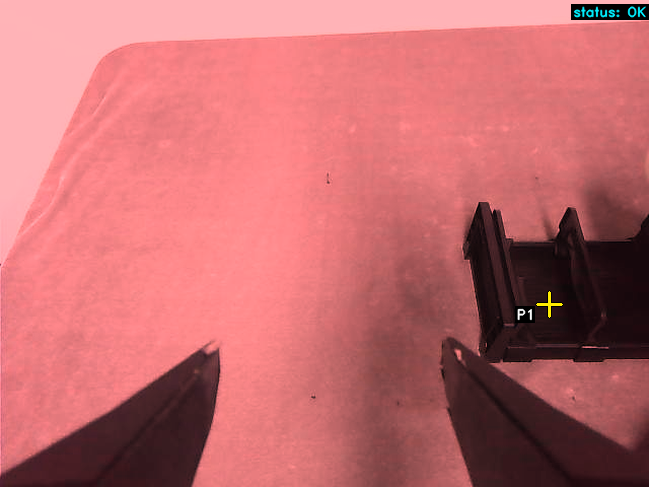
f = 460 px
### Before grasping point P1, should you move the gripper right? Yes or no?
Yes

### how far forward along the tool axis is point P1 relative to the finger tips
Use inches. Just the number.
10.9

